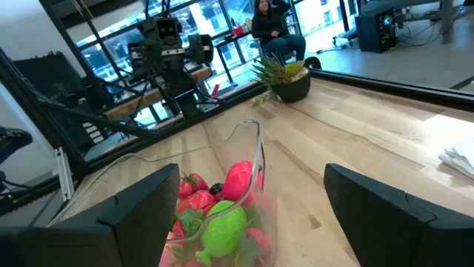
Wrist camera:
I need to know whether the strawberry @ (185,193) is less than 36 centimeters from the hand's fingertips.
Yes.
